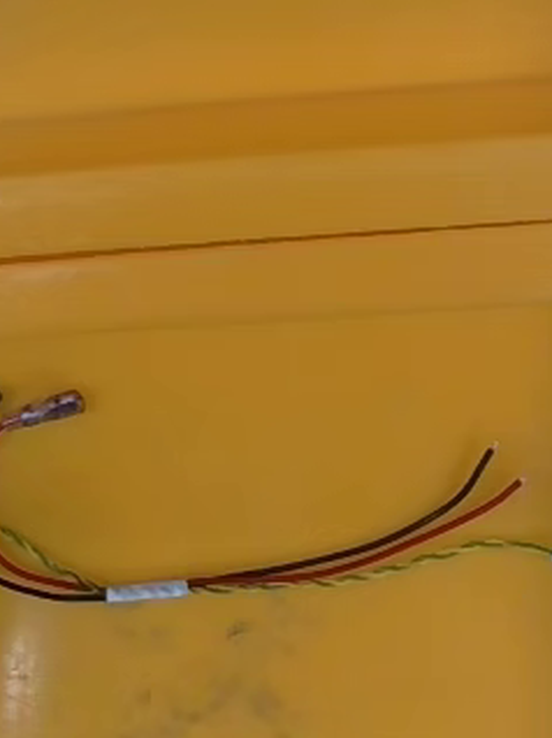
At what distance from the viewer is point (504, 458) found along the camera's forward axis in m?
0.250

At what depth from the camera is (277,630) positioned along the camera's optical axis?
27.1 centimetres

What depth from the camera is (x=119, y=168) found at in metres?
0.165

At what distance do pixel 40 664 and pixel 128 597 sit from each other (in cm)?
4.1

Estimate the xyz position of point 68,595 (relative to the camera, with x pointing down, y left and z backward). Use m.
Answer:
(0.067, 0.061, -0.267)

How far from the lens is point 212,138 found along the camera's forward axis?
0.625 ft

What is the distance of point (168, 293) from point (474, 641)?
15.9 centimetres

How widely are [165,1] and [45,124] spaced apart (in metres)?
0.041

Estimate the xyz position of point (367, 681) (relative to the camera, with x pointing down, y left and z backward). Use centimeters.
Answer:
(9.4, -2.8, -27.7)

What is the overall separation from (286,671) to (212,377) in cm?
9.7

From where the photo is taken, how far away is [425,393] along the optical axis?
0.801 ft

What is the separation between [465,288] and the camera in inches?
6.66

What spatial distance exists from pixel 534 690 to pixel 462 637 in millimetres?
30

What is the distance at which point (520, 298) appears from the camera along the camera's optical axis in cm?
17.0

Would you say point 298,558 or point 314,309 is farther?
point 298,558

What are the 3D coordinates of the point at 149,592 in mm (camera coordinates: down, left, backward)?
(65, 37, -263)

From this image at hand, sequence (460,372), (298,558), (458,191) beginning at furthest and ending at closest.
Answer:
(298,558) → (460,372) → (458,191)

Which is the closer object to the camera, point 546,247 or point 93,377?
point 546,247

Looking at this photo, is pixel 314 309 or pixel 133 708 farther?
pixel 133 708

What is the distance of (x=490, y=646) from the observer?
10.70 inches

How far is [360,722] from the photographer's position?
0.926ft

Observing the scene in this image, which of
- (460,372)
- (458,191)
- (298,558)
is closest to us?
(458,191)

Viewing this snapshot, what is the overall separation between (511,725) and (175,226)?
0.200 m
